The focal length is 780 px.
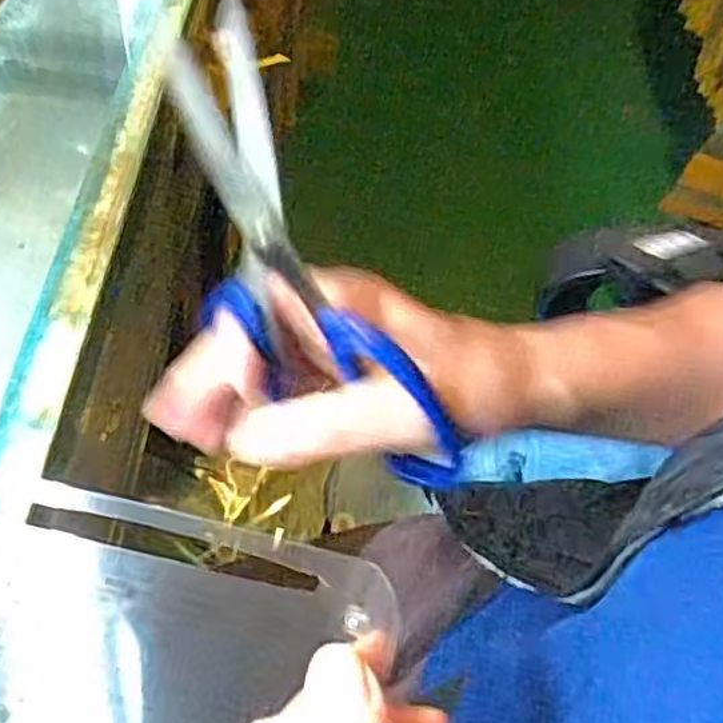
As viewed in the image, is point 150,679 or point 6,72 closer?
point 150,679

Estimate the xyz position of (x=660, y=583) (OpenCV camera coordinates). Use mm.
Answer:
(86, 63, 246)

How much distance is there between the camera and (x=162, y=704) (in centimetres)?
21.5

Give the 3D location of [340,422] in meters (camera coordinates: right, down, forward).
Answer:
(-0.008, 0.019, 0.262)

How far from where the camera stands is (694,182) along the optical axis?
1101mm

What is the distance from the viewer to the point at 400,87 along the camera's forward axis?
160.3 cm

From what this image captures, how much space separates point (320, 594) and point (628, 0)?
62.61 inches

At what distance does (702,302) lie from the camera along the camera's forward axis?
1.191ft

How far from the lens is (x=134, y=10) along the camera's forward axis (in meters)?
0.56

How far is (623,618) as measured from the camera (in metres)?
0.26

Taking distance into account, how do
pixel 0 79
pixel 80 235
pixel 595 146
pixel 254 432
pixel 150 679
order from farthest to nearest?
pixel 595 146
pixel 0 79
pixel 80 235
pixel 254 432
pixel 150 679

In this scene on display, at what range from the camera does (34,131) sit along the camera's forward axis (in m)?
0.56

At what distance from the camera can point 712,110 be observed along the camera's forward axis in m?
1.36

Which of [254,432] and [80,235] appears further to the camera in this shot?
[80,235]

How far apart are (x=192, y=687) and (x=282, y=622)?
2.9 centimetres

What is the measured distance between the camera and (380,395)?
0.27m

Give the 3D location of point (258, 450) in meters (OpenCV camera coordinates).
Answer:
(-0.034, 0.027, 0.257)

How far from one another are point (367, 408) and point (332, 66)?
1.22 m

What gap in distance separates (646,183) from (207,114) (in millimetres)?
1439

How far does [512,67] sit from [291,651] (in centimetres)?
157.6

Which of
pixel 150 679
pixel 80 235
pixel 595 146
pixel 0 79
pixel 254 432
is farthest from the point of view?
pixel 595 146

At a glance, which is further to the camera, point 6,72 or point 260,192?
point 6,72
